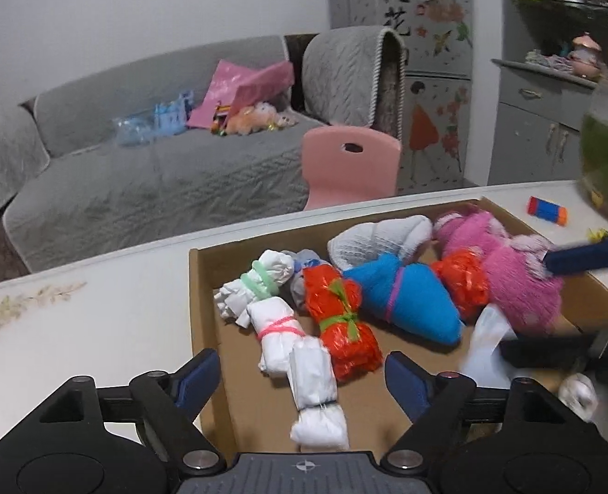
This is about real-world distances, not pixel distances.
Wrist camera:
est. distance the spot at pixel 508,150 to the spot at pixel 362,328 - 132.8 cm
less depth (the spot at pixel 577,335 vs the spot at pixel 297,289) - the spot at pixel 577,335
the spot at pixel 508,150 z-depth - 118.5 cm
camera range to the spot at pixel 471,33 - 114.4 cm
